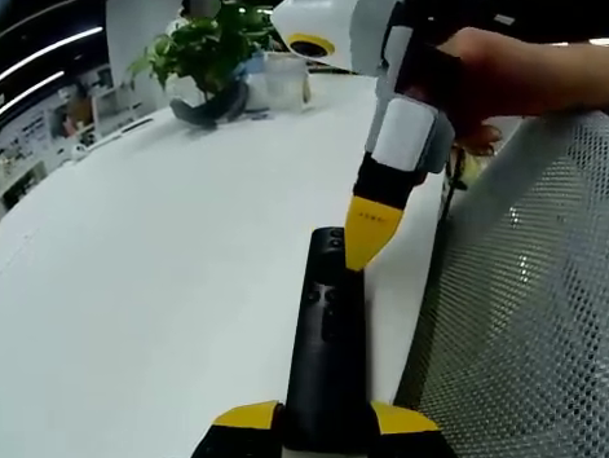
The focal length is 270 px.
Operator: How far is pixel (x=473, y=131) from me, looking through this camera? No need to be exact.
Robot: 13 centimetres
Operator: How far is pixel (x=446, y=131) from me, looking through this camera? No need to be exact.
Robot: 11 centimetres
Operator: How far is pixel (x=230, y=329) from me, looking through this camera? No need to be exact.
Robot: 16 centimetres
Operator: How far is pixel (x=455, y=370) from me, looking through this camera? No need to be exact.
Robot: 12 centimetres
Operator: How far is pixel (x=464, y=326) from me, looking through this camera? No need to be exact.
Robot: 13 centimetres
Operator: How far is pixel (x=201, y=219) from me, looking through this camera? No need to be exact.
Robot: 25 centimetres
